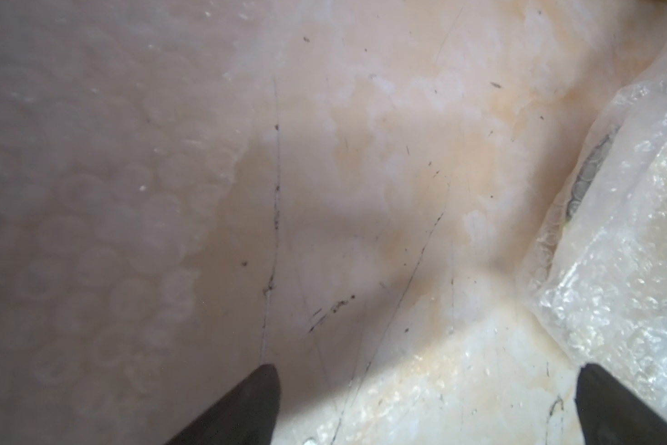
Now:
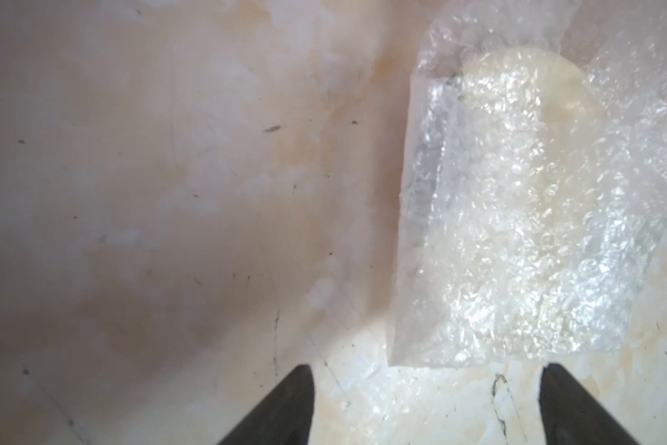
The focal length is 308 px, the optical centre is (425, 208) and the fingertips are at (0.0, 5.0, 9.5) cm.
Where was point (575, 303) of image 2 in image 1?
[663, 352]
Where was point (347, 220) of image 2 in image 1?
[511, 180]
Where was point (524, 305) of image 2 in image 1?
[624, 327]
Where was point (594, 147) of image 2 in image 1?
out of view
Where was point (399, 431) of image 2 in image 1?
[474, 391]
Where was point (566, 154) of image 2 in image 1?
out of view
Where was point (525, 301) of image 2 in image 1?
[625, 324]
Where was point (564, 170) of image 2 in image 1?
out of view
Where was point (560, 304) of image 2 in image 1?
[651, 345]
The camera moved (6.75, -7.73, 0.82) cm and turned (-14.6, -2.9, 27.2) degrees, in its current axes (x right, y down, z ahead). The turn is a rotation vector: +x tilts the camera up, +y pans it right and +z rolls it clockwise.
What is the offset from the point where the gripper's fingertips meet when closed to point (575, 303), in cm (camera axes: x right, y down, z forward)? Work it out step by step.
In image 1: (663, 352)
Lens distortion: small
With the camera's turn undone = (663, 352) rotated by (14.6, 2.9, -27.2) degrees = (701, 147)
Parallax in y = 147 - 303 = -156 px
Pixels from centre = 147 - 208 = -61 px
Depth = (focal length * move down - pixels from centre * move ahead) / parallax = (308 * (-7.73) - (-61) * 0.82) / (-156) = (-2380.84 - (-50.02)) / (-156) = -2330.82 / (-156) = 14.9 cm
Right of the camera: about 7.2 cm
Down from the camera: about 4.3 cm
Offset = (right, down, depth) - fingertips = (7.2, 4.3, 14.9) - (0.0, 5.0, 9.5) = (7.2, -0.7, 5.4) cm
Would closing now pinch that exact spot? no
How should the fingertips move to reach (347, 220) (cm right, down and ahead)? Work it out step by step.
In image 1: (511, 180)
Lens distortion: small
With the camera's turn undone = (511, 180) rotated by (14.6, 2.9, -27.2) degrees = (491, 54)
Parallax in y = 54 - 220 = -166 px
Pixels from centre = 54 - 208 = -154 px
Depth = (focal length * move down - pixels from centre * move ahead) / parallax = (308 * (-7.73) - (-154) * 0.82) / (-166) = (-2380.84 - (-126.28)) / (-166) = -2254.56 / (-166) = 13.6 cm
Right of the camera = (x - centre x) * depth / focal length = (347 - 425) * 13.6 / 308 = -3.4 cm
Down from the camera = (y - centre y) * depth / focal length = (220 - 208) * 13.6 / 308 = 0.5 cm
Offset = (right, down, depth) - fingertips = (-3.4, 0.5, 13.6) - (0.0, 5.0, 9.5) = (-3.4, -4.5, 4.1) cm
Would closing now pinch that exact spot? no
